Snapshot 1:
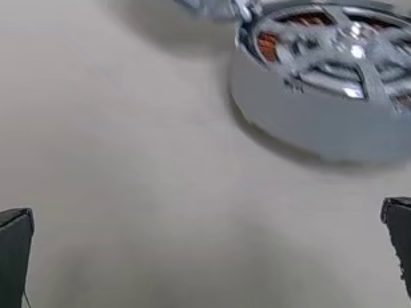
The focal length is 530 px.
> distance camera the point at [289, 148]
207 mm
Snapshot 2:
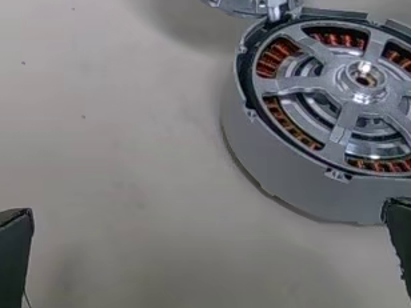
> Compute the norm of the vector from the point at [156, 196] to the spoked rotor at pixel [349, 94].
79 mm
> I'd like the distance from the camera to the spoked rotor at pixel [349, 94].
194 mm
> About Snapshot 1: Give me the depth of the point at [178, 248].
165 mm
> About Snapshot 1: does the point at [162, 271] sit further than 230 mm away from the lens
No
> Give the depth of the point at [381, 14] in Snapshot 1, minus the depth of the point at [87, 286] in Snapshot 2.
70 mm
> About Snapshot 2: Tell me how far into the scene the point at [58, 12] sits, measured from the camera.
223 mm
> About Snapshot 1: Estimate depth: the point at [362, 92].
186 mm
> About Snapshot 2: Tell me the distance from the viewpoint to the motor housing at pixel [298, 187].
177 mm
